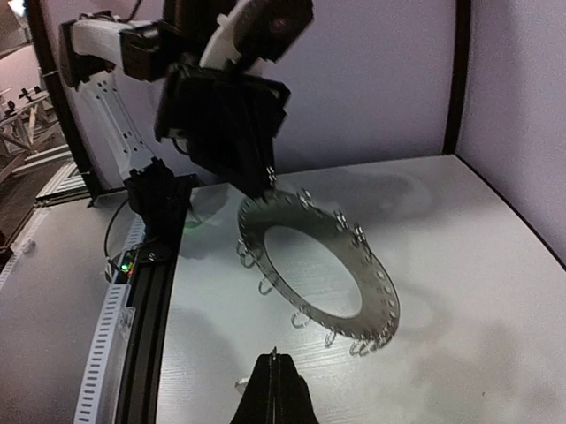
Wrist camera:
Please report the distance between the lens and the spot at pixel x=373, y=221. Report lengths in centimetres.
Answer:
About 55.4 cm
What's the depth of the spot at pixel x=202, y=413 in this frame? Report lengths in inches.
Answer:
About 12.0 in
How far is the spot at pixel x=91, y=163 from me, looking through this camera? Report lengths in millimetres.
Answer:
About 703 mm
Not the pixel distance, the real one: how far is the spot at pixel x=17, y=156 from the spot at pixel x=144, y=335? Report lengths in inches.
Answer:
About 164.2 in
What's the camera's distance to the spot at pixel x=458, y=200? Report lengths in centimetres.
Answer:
About 57.0 cm
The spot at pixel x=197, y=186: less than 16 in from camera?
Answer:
Nope
